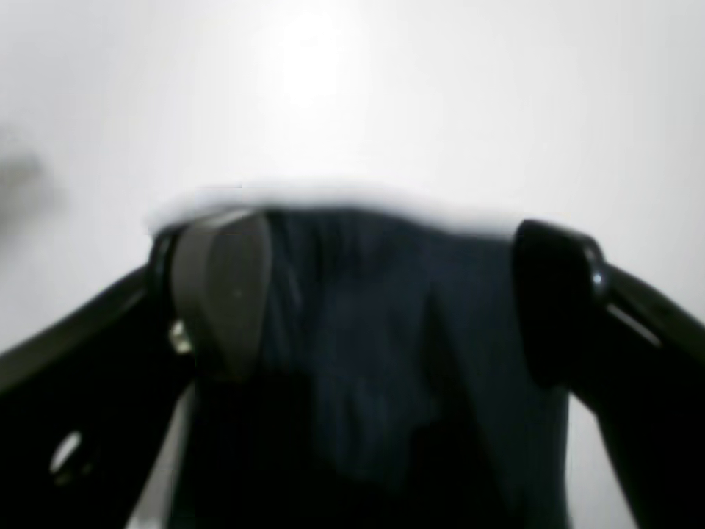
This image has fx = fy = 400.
the point at <337, 187> depth value - 24.6 centimetres.
more distant of the point at <126, 38> / the point at <674, 251> - The point at <674, 251>.
estimated depth of the point at <197, 113> - 23.5 centimetres.
